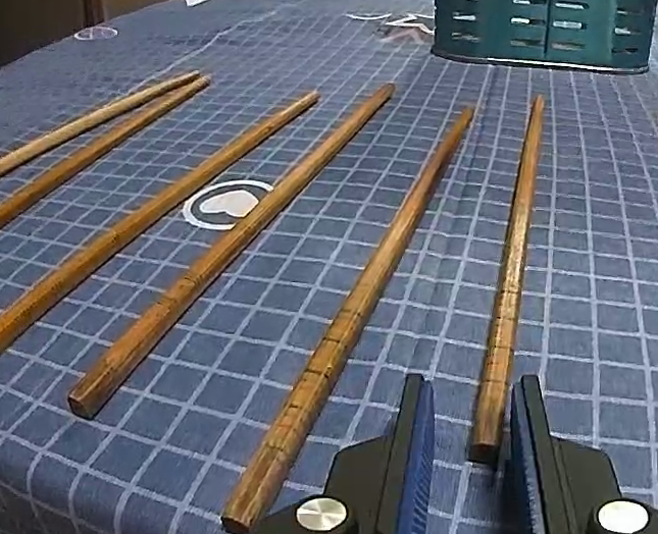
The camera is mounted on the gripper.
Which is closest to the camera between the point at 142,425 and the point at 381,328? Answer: point at 142,425
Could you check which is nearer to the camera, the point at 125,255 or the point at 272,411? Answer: point at 272,411
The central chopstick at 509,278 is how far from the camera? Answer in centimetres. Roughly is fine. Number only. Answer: 17
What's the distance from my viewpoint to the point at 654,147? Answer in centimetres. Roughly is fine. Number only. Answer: 25
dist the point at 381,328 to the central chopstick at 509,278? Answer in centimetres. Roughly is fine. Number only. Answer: 4
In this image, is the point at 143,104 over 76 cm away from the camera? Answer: no
